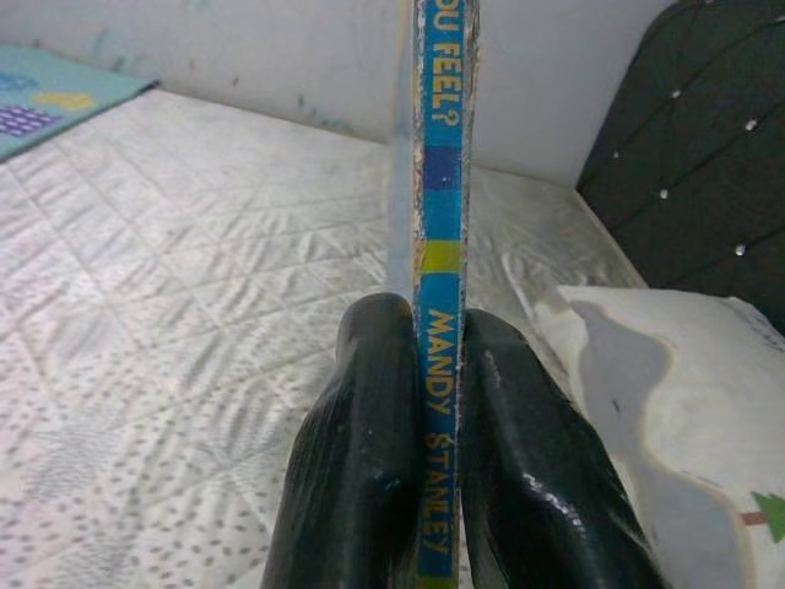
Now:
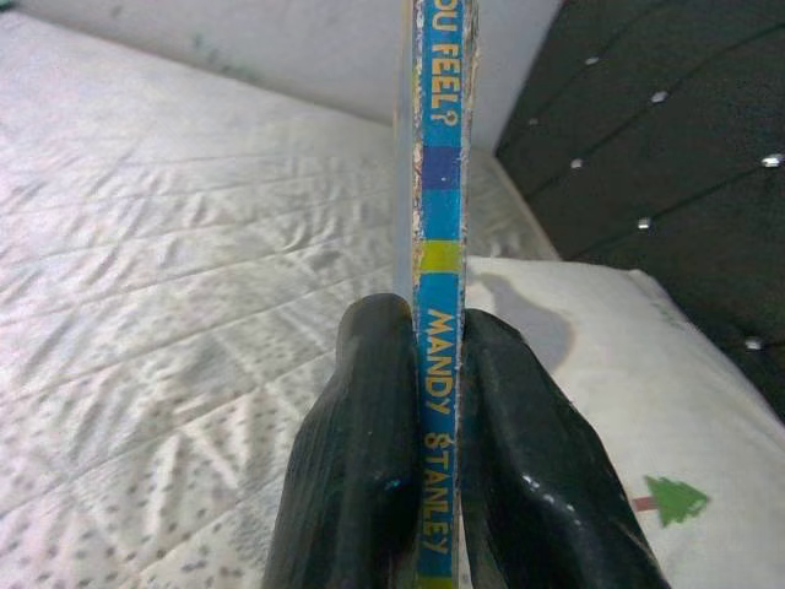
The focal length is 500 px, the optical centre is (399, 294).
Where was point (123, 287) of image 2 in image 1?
[255, 313]
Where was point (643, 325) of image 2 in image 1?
[743, 348]
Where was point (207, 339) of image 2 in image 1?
[325, 358]
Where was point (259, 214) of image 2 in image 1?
[361, 249]
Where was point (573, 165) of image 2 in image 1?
[660, 195]
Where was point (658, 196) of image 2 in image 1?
[753, 223]
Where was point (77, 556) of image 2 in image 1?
[238, 530]
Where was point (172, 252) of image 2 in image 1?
[292, 283]
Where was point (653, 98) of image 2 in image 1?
[744, 127]
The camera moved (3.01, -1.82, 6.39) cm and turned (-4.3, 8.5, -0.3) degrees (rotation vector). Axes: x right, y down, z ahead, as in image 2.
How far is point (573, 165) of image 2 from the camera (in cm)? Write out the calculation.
Match in image 1: (660, 195)
Lens distortion: small
Corrected for the turn = (660, 195) rotated by (4.3, -8.5, 0.3) degrees = (576, 164)
Shift in x = 576 − 573 = 3 px, too small to triangulate
Depth ≈ 108.0 cm
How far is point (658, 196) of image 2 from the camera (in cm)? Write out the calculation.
Match in image 1: (753, 223)
Lens distortion: small
Corrected for the turn = (753, 223) rotated by (4.3, -8.5, 0.3) degrees = (656, 194)
Shift in x = 656 − 658 = -2 px, too small to triangulate
Depth ≈ 84.3 cm
